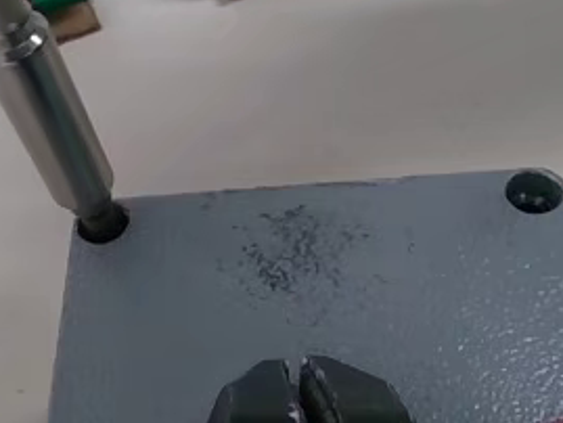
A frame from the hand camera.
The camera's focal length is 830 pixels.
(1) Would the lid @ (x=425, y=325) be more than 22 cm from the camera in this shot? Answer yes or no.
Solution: No
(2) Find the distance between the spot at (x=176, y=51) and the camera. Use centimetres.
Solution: 23.2 cm
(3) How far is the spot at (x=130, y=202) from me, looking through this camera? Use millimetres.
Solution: 125 mm
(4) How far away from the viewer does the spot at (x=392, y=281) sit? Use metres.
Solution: 0.114 m
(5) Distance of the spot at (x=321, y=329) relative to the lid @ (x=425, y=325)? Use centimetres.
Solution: 1.4 cm
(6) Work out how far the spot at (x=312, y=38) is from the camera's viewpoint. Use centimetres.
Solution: 23.1 cm
